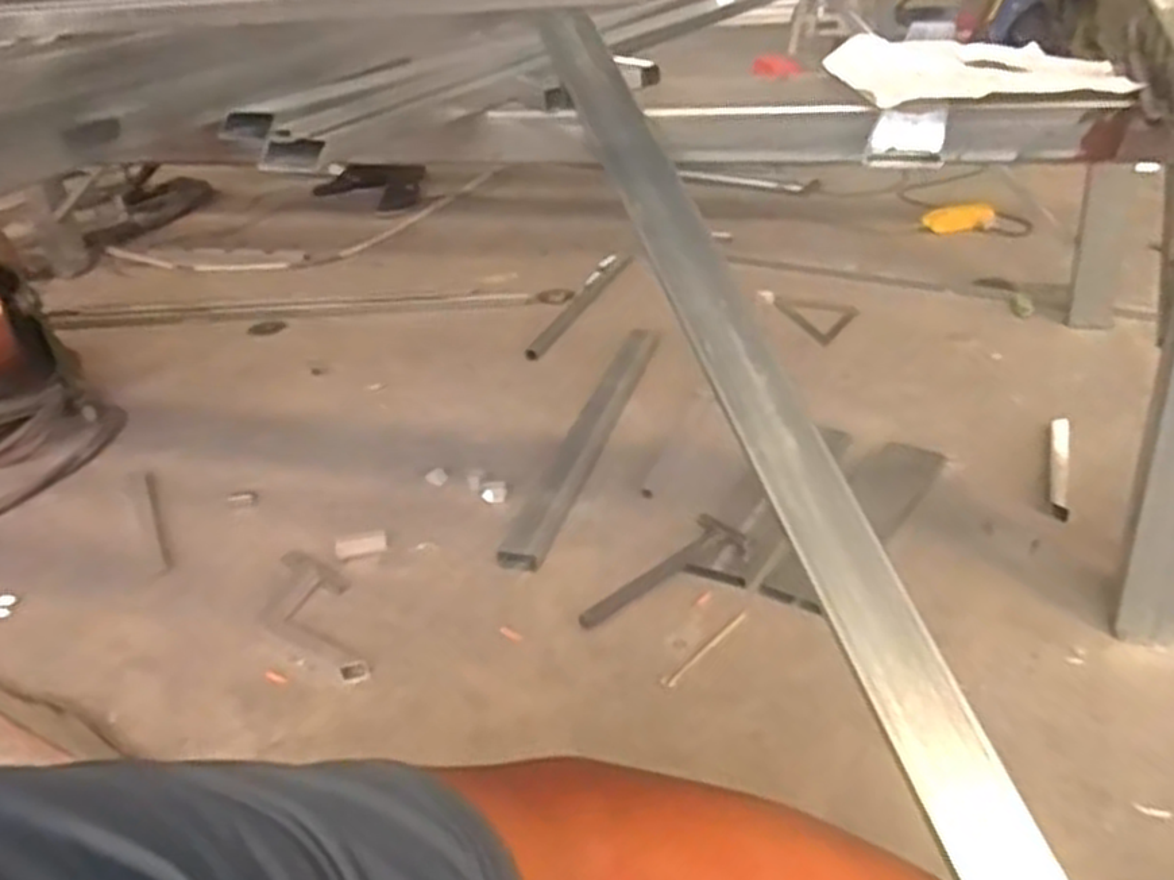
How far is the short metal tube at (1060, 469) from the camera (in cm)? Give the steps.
Opposite edges: (1059, 417), (1058, 518)
Actual span: about 15.9 cm
Apparent span = sqrt((1059 - 1058)^2 + (518 - 417)^2) = 101 px
Focal length: about 980 px
Distance = focal length * actual span / apparent span = 980 * 15.9 / 101 = 154.3 cm
